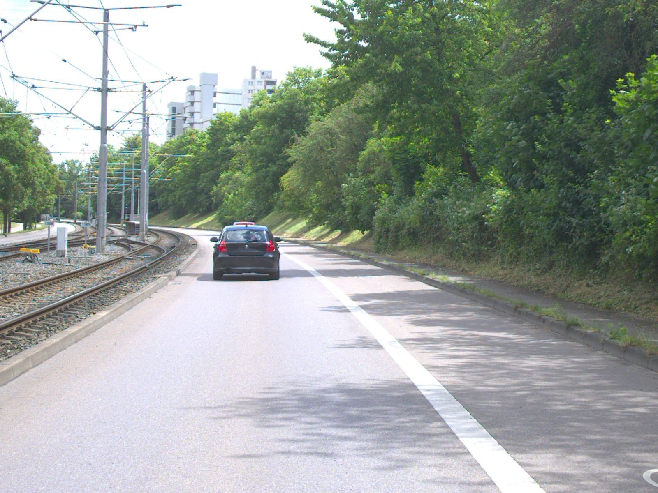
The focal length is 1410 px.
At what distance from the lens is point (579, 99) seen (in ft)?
90.2

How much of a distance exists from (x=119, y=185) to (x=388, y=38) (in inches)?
892

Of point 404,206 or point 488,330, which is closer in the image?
point 488,330

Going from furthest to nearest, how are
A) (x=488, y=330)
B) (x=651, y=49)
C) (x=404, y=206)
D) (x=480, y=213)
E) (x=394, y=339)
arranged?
(x=404, y=206) > (x=480, y=213) > (x=651, y=49) > (x=488, y=330) > (x=394, y=339)

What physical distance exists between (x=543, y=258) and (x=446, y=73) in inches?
426

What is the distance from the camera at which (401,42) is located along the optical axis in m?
41.1

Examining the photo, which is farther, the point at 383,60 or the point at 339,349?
the point at 383,60

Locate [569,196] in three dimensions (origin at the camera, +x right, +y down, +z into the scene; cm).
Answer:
(440, -90, 2581)

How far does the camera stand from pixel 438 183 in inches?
1907

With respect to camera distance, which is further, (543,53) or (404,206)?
(404,206)

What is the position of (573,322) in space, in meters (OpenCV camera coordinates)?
(3.38, 1.04, 19.49)

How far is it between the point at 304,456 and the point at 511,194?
24.9 metres

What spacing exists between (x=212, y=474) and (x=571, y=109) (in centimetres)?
2139

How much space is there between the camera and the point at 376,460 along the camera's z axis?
361 inches

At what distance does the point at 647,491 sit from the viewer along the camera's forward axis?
8294 millimetres

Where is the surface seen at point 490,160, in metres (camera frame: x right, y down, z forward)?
(4.63, -2.47, 40.49)

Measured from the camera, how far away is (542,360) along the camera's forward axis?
1589 cm

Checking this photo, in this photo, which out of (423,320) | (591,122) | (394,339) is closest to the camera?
(394,339)

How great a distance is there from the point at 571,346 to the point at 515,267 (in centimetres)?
1647

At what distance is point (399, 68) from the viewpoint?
133 ft

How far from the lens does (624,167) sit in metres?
23.5

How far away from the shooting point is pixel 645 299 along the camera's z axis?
21.8m

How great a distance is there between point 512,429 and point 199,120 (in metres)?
52.2
